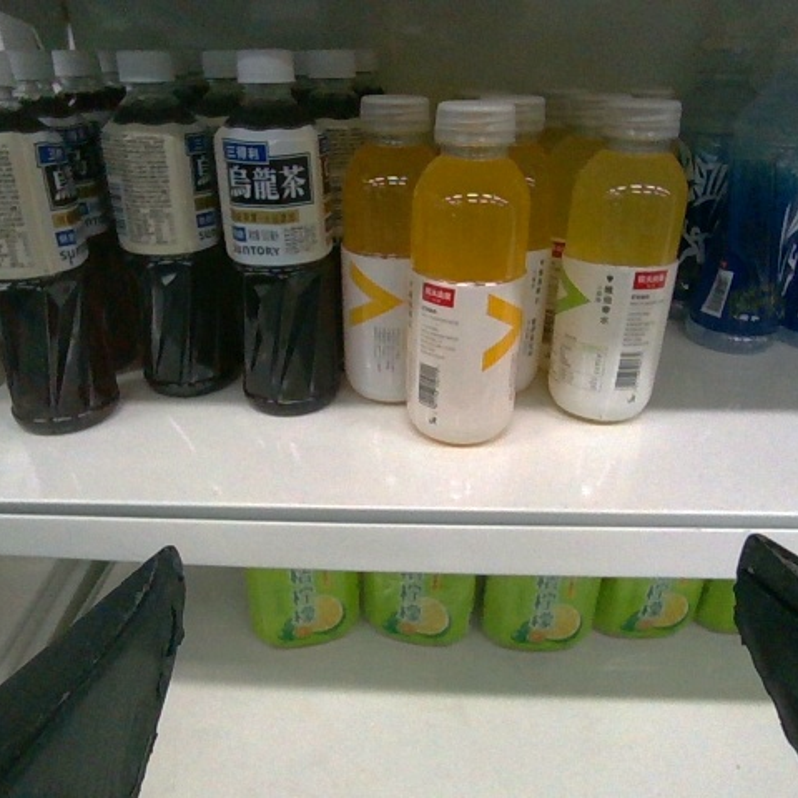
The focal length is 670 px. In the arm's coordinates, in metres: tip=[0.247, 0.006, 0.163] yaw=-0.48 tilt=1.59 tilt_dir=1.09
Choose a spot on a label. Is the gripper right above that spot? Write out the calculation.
Label: at (7, 183)
Going straight down, the gripper lands: below the picture
Error right in the picture ≈ -0.216 m
Error up in the picture ≈ 0.278 m
Picture right, in the arm's axes = (cos(yaw), sin(yaw)) = (cos(-0.48), sin(-0.48)) = (0.887, -0.462)
Picture up, in the arm's axes = (-sin(yaw), cos(yaw)) = (0.462, 0.887)
Move = error right × picture right + error up × picture up = -0.216 × (0.887, -0.462) + 0.278 × (0.462, 0.887) = (-0.063, 0.346) m
Goal = tip + move = (0.247, 0.006) + (-0.063, 0.346) = (0.184, 0.352) m
Distance to move = √((-0.063)² + 0.346²) = 0.352 m
Lined up (within 0.02 m)? 0.352 ≥ 0.02, so no
